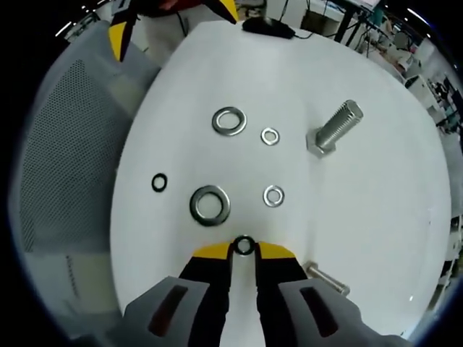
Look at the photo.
Which side of the washer at (x=215, y=191), right or left as the camera sees it, would you poke so that it slides farther from the large bolt at (x=322, y=139)?
=> Right.
Seen from the camera, which direction should I sweep my arm to get from the large bolt at (x=322, y=139) over to the washer at (x=215, y=191): right or left?
=> Left.
